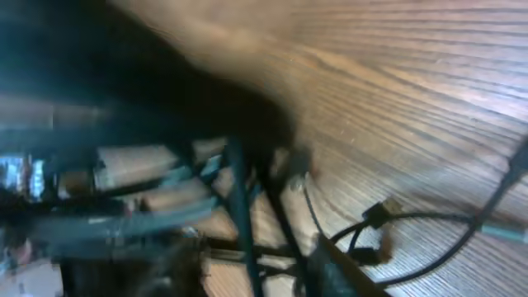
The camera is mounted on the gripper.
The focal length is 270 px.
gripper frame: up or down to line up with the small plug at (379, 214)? down
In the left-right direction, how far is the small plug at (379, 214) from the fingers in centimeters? right 9.9
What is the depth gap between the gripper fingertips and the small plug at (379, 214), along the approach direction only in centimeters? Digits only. 11.1
